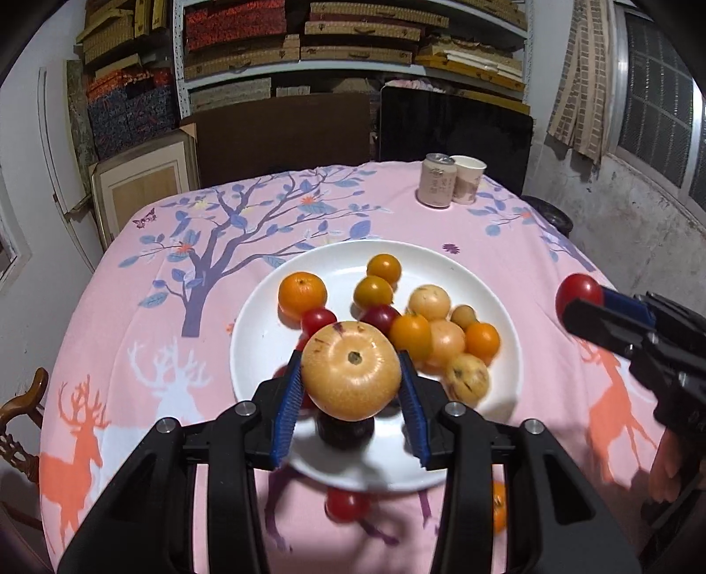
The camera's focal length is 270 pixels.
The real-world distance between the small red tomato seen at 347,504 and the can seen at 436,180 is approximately 462 mm.
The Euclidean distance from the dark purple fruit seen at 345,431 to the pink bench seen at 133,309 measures 296 mm.
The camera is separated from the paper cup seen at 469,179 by 439 mm.
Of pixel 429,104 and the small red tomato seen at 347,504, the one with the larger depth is pixel 429,104.
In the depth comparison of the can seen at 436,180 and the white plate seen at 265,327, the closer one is the white plate.
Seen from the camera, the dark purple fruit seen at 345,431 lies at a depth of 165 mm.
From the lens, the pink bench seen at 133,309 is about 262 mm away.
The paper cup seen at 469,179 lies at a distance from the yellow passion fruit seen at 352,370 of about 471 mm.
